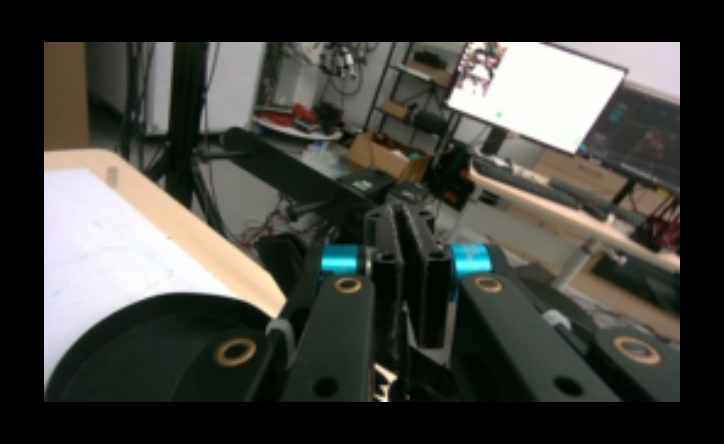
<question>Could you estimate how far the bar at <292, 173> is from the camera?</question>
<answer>The bar at <292, 173> sits about 7.9 in away.</answer>
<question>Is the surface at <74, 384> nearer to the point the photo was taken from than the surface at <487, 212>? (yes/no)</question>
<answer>Yes</answer>
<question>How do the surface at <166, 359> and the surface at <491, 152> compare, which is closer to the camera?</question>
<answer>the surface at <166, 359></answer>
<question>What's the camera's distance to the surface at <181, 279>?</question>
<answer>That's 13.4 in.</answer>
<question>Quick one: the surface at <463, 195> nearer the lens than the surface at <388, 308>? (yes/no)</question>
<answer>No</answer>
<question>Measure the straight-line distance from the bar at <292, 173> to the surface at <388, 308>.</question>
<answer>Approximately 5.4 in.</answer>
